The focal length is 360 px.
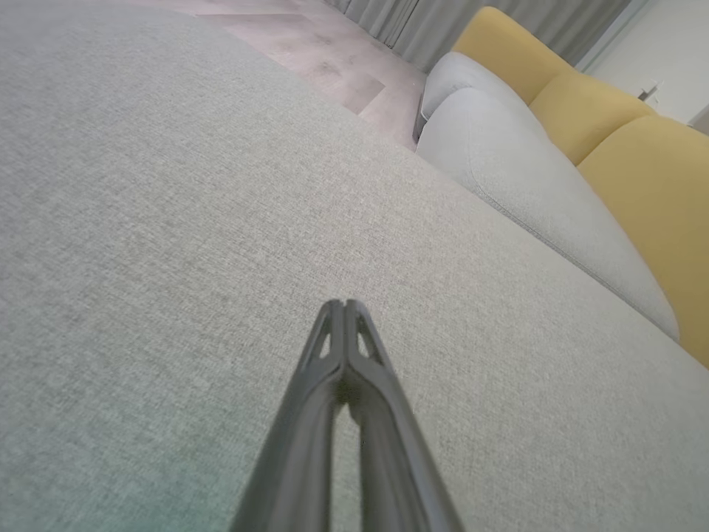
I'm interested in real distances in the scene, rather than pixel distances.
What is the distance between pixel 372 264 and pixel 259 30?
1.876 meters

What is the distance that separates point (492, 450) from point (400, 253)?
0.120m

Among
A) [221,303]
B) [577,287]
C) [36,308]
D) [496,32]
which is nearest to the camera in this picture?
[36,308]

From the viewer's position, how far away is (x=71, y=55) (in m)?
0.210

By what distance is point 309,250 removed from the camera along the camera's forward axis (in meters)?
0.192

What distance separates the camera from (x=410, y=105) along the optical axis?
86.65 inches

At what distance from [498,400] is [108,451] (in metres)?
0.175

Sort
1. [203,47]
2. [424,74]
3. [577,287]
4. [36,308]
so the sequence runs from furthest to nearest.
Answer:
[424,74], [577,287], [203,47], [36,308]

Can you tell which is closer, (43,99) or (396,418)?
(396,418)

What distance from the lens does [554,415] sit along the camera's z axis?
0.204 metres

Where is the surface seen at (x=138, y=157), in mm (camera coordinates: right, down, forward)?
(-107, -54, 176)

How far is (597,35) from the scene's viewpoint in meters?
2.963

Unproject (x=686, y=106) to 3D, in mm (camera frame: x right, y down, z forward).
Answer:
(1485, -714, 1622)

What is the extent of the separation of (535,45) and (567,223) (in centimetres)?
236.7

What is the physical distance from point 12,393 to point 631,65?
3.106 meters

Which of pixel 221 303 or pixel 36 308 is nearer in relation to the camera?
pixel 36 308

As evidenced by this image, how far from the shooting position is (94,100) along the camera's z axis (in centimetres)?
19.0

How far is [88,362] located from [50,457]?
2.9 cm

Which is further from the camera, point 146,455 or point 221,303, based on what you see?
point 221,303

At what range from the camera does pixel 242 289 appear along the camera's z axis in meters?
0.157

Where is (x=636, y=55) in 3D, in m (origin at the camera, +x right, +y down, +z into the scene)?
(1.765, -1.320, 2.288)

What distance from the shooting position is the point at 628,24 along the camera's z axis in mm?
2635

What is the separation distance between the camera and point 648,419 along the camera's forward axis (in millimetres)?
254
